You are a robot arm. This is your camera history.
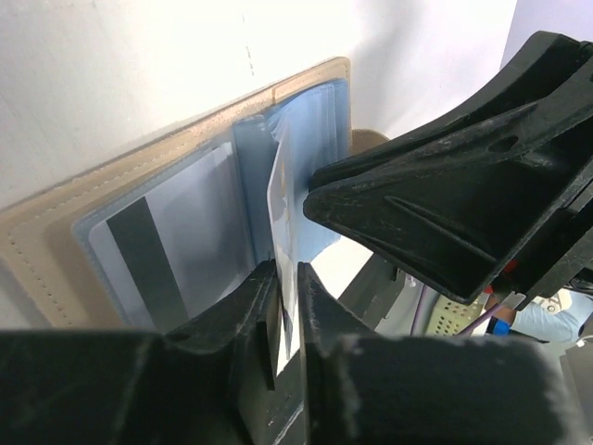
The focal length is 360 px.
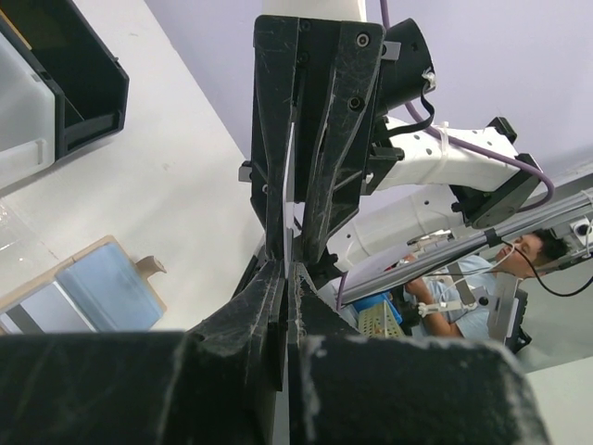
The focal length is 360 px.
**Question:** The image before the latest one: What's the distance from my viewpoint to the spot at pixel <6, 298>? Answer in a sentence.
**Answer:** The camera sees the spot at pixel <6, 298> at a depth of 3.4 inches.

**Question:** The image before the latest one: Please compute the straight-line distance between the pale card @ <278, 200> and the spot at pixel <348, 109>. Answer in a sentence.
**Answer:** Taking depth into account, the pale card @ <278, 200> and the spot at pixel <348, 109> are 3.0 inches apart.

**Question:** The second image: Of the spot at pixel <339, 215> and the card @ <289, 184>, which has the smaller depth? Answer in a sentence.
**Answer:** Out of the spot at pixel <339, 215> and the card @ <289, 184>, closest to the camera is the card @ <289, 184>.

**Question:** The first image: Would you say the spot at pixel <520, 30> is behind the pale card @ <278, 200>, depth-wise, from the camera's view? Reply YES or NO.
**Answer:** YES

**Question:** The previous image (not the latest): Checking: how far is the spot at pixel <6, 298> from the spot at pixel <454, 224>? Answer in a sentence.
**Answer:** The distance from the spot at pixel <6, 298> to the spot at pixel <454, 224> is 5.7 inches.

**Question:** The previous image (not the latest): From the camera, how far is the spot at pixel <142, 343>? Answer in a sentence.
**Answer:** From the lens, the spot at pixel <142, 343> is about 1.3 inches away.

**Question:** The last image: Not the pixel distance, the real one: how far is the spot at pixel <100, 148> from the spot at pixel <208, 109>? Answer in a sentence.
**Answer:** The vector from the spot at pixel <100, 148> to the spot at pixel <208, 109> has a length of 13.6 inches.

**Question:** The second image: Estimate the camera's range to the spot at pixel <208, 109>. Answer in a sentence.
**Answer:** Measured from the camera, the spot at pixel <208, 109> is 29.0 inches away.

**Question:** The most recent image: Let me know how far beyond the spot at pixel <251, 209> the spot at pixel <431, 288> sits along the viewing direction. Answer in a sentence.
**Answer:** The offset in depth of the spot at pixel <431, 288> relative to the spot at pixel <251, 209> is 35.3 inches.

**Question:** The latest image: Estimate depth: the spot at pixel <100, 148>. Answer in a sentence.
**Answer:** The z-distance from the camera to the spot at pixel <100, 148> is 16.8 inches.

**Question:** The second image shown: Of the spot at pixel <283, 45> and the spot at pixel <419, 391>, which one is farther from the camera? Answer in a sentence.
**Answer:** Seen from the camera, of the spot at pixel <419, 391> and the spot at pixel <283, 45> the further one is the spot at pixel <283, 45>.

